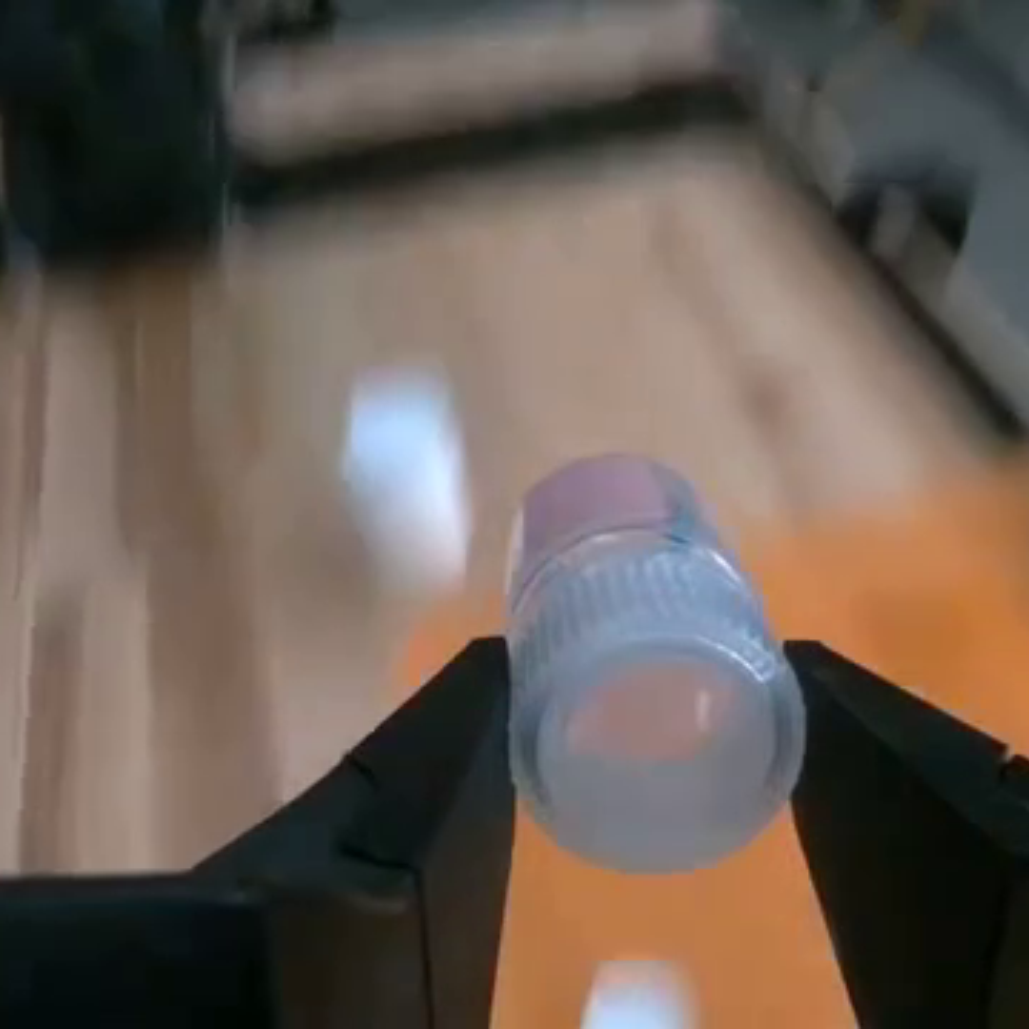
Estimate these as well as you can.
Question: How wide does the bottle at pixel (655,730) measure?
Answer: 2.7 centimetres

